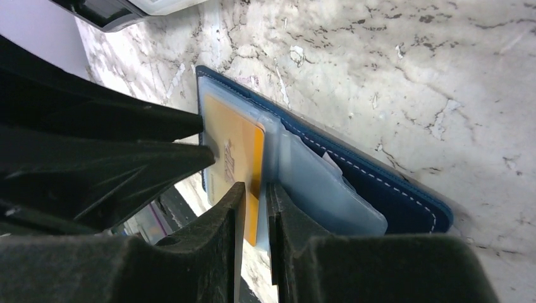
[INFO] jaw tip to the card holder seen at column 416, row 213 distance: 8.2 cm.
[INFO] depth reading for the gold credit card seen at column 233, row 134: 15.0 cm.
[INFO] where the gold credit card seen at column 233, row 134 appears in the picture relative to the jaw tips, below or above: Above.
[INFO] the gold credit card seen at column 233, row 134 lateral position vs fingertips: 1.3 cm left.
